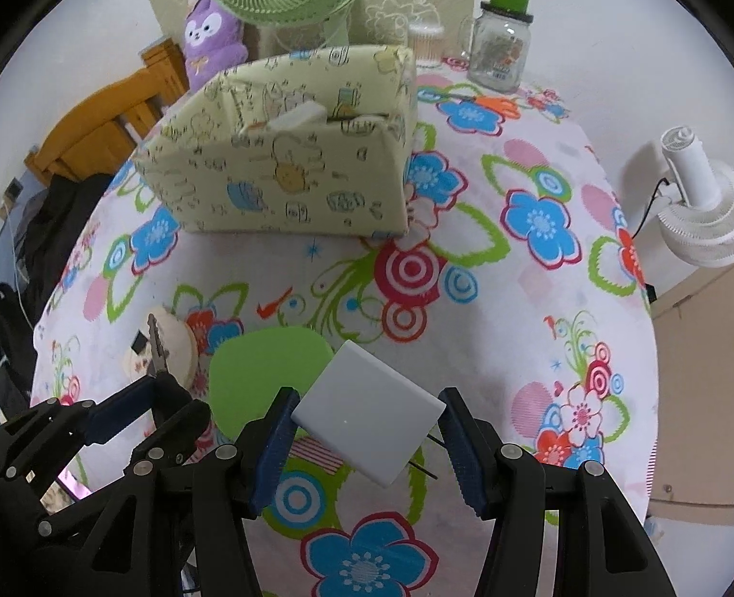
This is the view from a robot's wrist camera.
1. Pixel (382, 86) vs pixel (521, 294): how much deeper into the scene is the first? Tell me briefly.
Looks like 29 mm.
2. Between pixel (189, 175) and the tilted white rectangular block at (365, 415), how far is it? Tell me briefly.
Roughly 186 mm.
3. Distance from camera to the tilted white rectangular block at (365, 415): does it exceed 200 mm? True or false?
false
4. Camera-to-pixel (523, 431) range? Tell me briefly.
155 mm from the camera.
